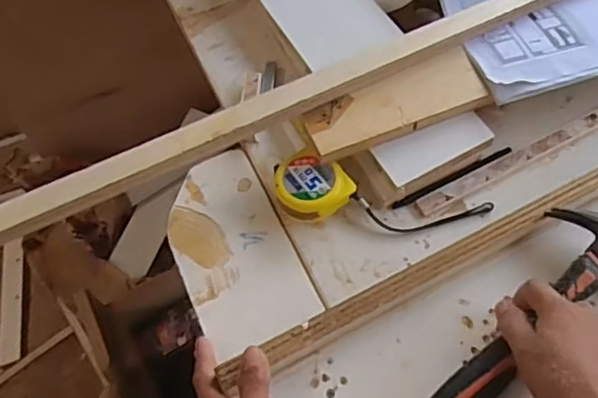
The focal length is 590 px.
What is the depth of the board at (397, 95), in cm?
56.2
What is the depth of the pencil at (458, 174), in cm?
57.2
